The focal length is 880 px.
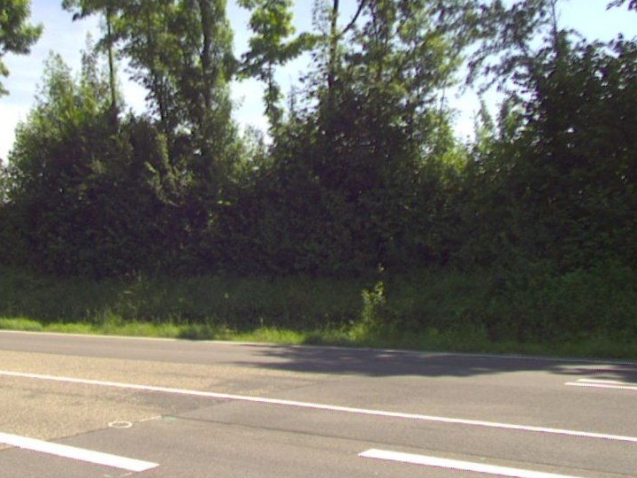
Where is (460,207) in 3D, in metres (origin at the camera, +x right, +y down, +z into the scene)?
(3.15, -0.69, 21.14)

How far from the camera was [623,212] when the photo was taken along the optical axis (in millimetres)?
18985

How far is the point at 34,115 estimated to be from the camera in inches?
1185

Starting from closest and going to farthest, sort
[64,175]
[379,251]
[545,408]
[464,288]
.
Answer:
[545,408] < [464,288] < [379,251] < [64,175]

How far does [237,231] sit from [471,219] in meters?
6.41

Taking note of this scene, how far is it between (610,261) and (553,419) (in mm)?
11236

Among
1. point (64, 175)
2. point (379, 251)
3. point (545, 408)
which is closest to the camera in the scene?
point (545, 408)

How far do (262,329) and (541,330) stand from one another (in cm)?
641

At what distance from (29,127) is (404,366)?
73.6ft

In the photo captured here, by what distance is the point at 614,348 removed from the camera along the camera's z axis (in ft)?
49.9

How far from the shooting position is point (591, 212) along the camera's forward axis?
19897mm

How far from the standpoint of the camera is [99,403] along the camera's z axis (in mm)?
9248

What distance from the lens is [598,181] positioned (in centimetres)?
1979

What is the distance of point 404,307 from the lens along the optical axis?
20077mm

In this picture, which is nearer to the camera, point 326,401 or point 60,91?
point 326,401

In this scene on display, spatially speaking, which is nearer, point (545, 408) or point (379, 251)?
point (545, 408)

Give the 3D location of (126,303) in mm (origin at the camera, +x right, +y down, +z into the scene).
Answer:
(-5344, 1742, 24156)

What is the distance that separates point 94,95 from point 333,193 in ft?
45.0

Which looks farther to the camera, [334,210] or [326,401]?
[334,210]

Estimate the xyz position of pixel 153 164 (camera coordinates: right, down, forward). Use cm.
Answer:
(-491, -216, 2591)

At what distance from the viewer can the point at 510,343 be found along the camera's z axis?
18294 millimetres

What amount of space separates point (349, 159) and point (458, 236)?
3.29 m

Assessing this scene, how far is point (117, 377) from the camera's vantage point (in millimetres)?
11486
